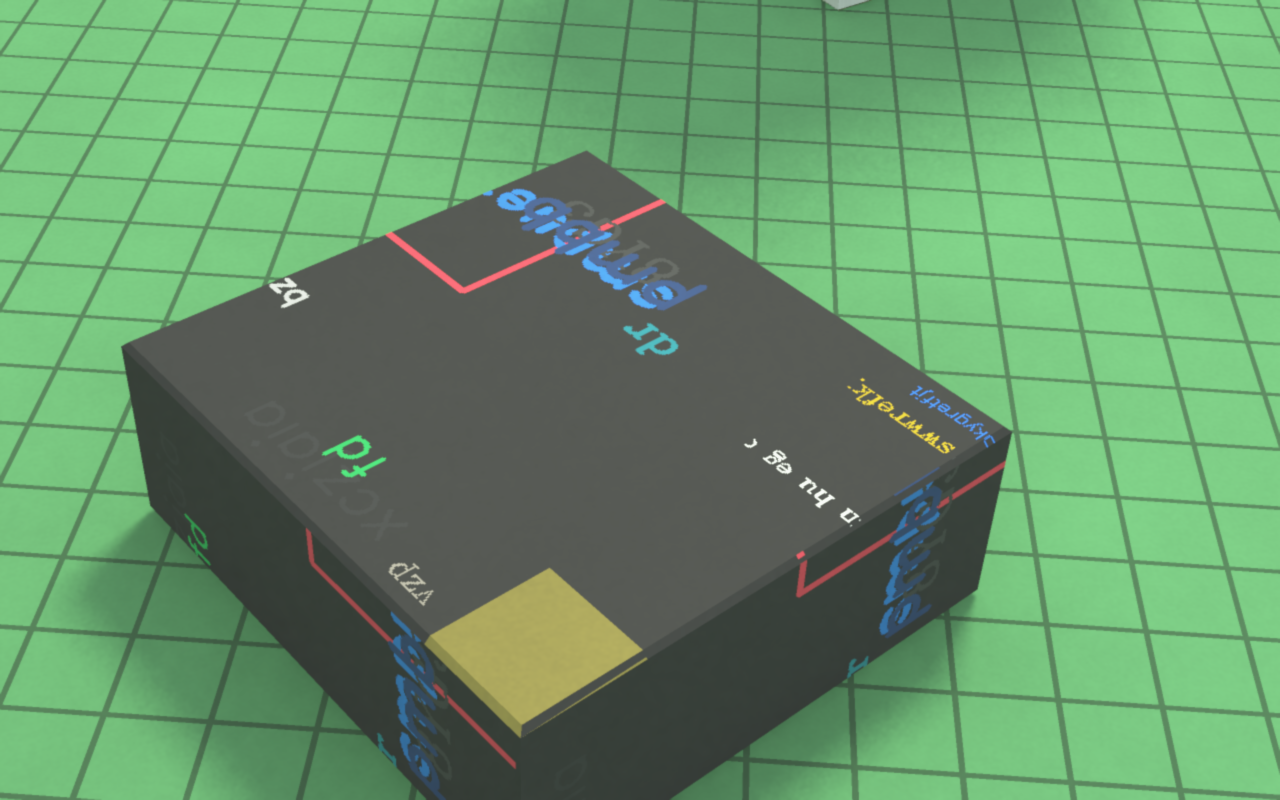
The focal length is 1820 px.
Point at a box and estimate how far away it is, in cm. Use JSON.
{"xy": [562, 488], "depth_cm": 21.6}
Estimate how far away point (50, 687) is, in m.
0.228
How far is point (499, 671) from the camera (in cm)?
19.4
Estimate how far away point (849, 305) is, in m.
0.297
